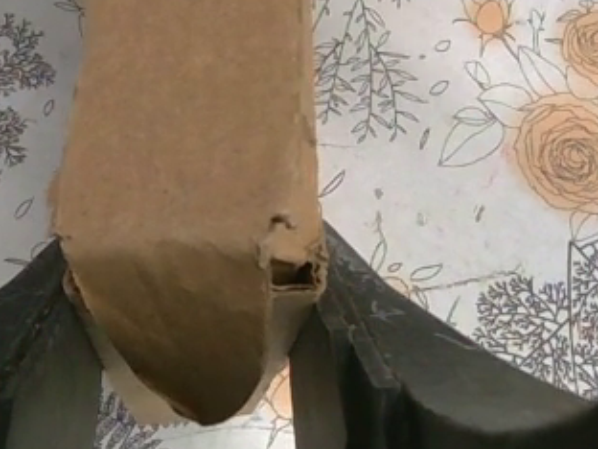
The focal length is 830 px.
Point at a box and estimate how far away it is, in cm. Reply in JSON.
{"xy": [184, 190], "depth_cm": 9.7}
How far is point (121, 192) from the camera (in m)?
0.10
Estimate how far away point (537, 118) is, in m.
0.27
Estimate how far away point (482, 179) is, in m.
0.26
